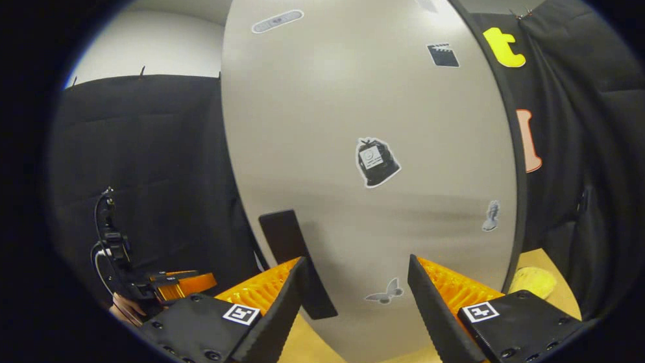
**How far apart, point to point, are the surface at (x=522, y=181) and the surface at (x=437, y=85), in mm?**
186 millimetres.

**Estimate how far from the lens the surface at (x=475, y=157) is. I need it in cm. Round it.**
18 centimetres.

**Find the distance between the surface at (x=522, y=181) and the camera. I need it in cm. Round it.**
18 centimetres.

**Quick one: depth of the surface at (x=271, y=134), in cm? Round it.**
20 centimetres.

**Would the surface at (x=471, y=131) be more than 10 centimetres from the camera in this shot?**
Yes.

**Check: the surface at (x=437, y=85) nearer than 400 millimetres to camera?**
Yes.

